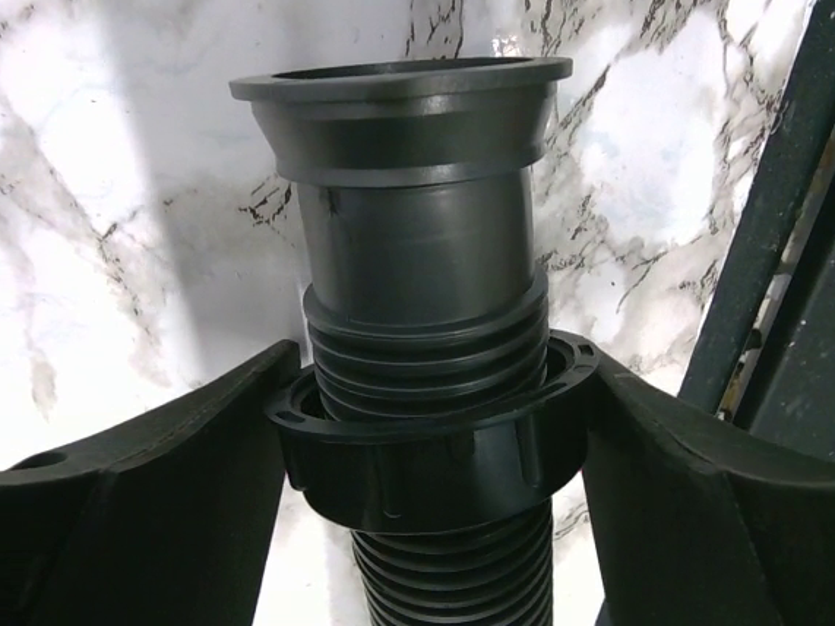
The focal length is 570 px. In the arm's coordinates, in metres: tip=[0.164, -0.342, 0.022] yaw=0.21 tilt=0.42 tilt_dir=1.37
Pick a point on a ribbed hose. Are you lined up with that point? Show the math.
Ribbed hose: at (481, 575)
Spot straight below the gripper: (434, 354)
Error right in the picture ≈ 0.002 m
Error up in the picture ≈ -0.016 m
Picture right, in the arm's axes = (cos(yaw), sin(yaw)) = (cos(0.21), sin(0.21)) = (0.978, 0.208)
Picture up, in the arm's axes = (-sin(yaw), cos(yaw)) = (-0.208, 0.978)
Move = error right × picture right + error up × picture up = 0.002 × (0.978, 0.208) + (-0.016) × (-0.208, 0.978) = (0.005, -0.015) m
Target = tip + move = (0.164, -0.342) + (0.005, -0.015) = (0.169, -0.357) m
Length of the move = √(0.005² + (-0.015)²) = 0.016 m
Lined up (within 0.02 m)? 0.016 < 0.02, so yes
